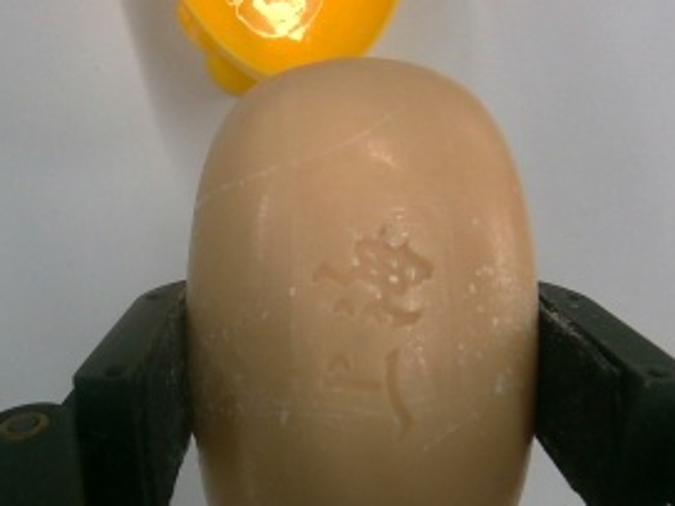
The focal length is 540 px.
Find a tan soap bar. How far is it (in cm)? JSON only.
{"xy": [363, 286], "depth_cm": 6.9}
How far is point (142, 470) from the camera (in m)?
0.07
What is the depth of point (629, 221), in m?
0.21
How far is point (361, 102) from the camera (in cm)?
7.3
